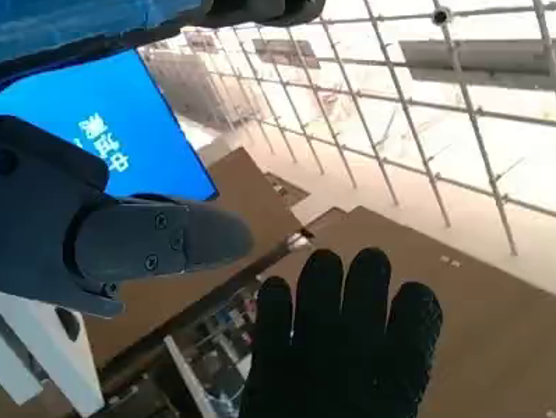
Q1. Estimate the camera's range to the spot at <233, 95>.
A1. Approx. 17.4 feet

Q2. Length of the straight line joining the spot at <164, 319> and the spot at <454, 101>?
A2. Approx. 7.4 feet

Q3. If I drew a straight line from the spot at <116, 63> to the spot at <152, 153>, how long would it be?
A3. Approx. 0.6 feet

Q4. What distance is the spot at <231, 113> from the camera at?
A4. Approx. 17.6 feet

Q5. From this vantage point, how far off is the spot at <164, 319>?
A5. Approx. 10.2 feet

